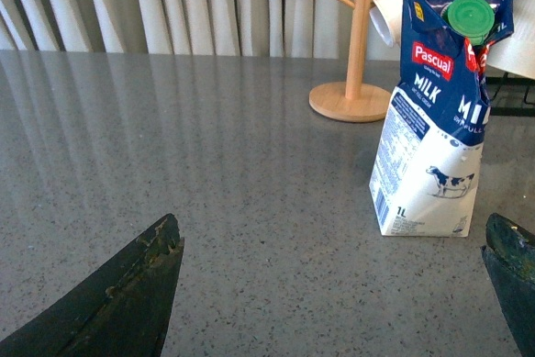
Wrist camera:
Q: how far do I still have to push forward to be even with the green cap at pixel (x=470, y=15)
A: 0.163 m
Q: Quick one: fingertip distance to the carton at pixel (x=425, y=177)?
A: 0.183 m
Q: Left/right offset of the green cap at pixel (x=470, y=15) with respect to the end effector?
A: right: 0.104 m
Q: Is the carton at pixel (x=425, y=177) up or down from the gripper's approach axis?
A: down
